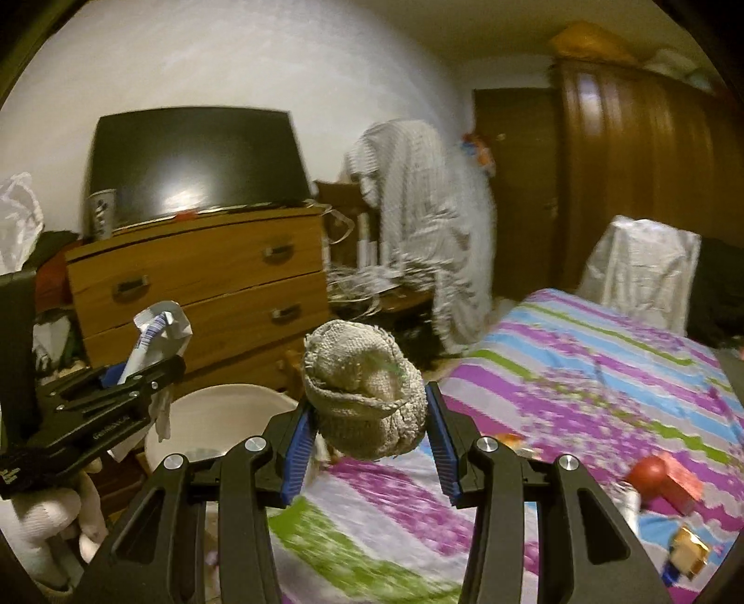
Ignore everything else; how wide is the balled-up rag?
45 mm
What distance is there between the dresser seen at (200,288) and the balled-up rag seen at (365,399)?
Somewhere around 713 mm.
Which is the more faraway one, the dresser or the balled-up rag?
The dresser is the farther one.
